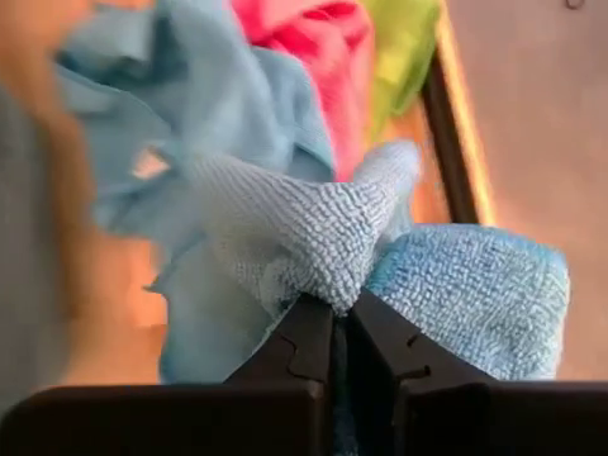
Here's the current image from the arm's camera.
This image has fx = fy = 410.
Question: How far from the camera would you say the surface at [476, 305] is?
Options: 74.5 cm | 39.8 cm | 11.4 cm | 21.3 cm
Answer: 11.4 cm

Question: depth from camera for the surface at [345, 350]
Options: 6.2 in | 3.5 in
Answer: 3.5 in

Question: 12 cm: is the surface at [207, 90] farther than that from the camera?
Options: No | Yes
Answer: Yes

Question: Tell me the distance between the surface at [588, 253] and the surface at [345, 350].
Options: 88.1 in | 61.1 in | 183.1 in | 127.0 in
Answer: 61.1 in

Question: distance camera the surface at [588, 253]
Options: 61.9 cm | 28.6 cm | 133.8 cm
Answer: 133.8 cm

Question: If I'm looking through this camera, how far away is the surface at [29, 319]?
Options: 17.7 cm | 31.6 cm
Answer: 31.6 cm

